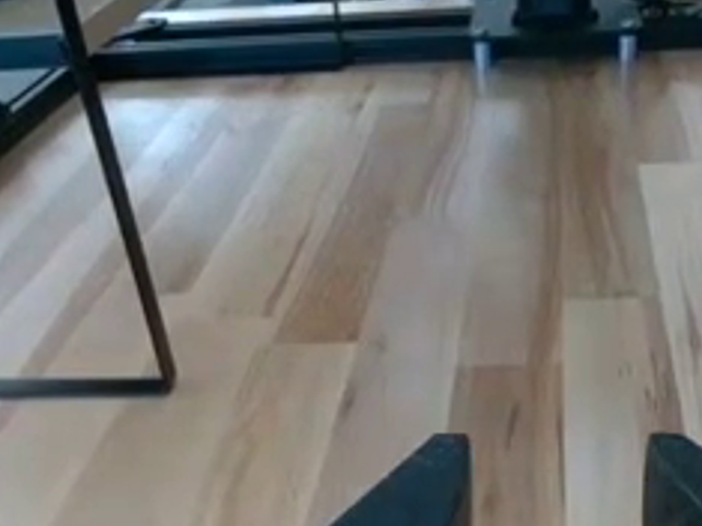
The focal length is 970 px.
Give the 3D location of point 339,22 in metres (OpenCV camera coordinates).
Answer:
(-0.007, -0.194, 0.804)

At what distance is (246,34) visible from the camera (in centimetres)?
81.3

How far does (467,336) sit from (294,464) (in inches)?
3.97

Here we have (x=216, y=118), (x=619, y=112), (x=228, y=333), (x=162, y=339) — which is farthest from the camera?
(x=216, y=118)

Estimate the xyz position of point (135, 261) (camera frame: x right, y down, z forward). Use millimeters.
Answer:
(-81, 0, 386)

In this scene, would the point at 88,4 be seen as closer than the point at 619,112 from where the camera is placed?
Yes

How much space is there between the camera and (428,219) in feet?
1.708

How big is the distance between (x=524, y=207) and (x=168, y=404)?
0.219m

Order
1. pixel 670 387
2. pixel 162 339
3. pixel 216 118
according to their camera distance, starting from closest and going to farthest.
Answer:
pixel 670 387 → pixel 162 339 → pixel 216 118

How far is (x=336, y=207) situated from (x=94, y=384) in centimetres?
17.8

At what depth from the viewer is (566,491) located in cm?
32.5

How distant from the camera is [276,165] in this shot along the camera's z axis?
1.998 ft

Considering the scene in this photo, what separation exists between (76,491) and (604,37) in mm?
524

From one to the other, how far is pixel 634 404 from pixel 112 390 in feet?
0.711

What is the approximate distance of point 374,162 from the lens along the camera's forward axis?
59.5cm

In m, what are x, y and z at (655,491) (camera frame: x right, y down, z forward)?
(0.031, 0.023, 0.094)

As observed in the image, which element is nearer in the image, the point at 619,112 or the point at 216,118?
the point at 619,112

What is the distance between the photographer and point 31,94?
2.373 ft

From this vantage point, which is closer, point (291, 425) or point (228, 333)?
point (291, 425)

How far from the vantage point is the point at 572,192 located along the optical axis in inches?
20.60

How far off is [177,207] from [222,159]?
0.222 ft

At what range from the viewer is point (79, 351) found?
1.483ft

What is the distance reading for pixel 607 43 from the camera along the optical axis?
2.364 ft
